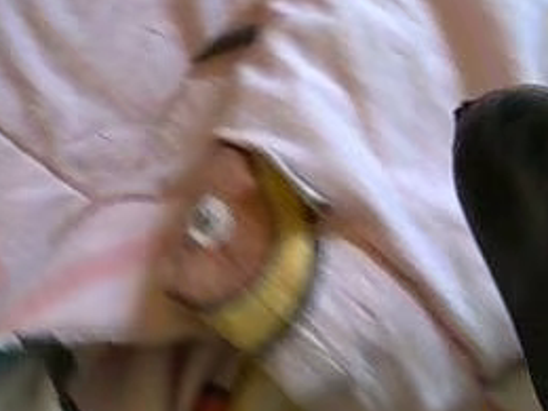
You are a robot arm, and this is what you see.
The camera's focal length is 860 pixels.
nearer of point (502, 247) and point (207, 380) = point (502, 247)
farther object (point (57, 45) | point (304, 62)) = point (57, 45)
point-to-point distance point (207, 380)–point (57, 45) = 163 millimeters
